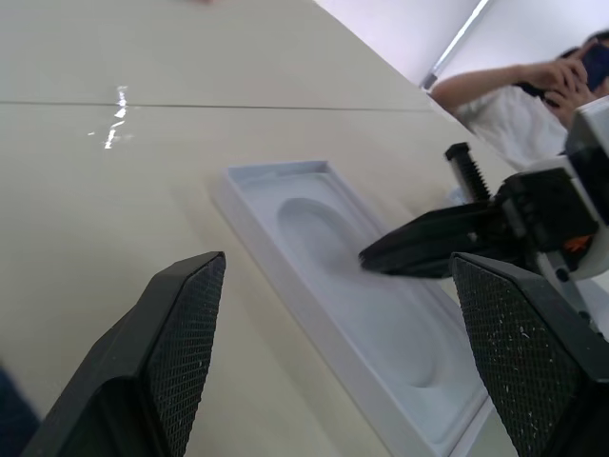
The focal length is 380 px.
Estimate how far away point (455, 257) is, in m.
0.109
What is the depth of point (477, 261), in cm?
9.2
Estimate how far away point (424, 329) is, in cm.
22.8
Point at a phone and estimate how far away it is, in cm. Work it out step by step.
Location: (595, 61)
Endpoints: (595, 45), (595, 89)
Size in pixels = 89 - 45 = 44 px
True size ≈ 10.1 cm
Distance from the camera = focal length * true size / size in pixels = 380 * 10.1 / 44 = 87.2 cm
